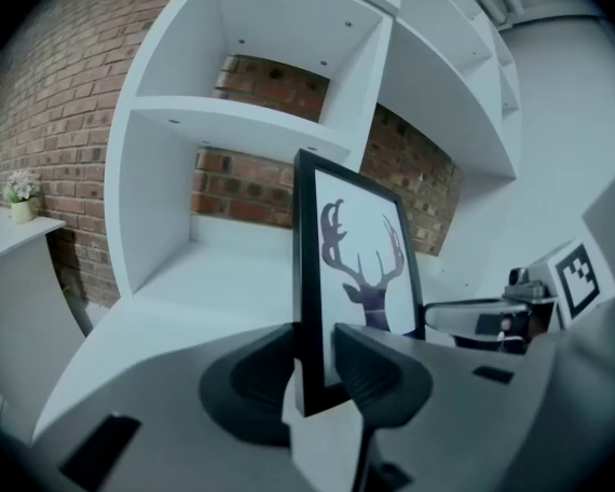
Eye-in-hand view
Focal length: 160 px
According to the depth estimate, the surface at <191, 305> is 0.19m from the camera.
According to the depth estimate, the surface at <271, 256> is 0.40m from the camera.
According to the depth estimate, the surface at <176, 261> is 0.27m from the camera.
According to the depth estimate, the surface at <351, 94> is 0.18m from the camera.
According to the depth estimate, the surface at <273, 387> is 0.07m from the camera.
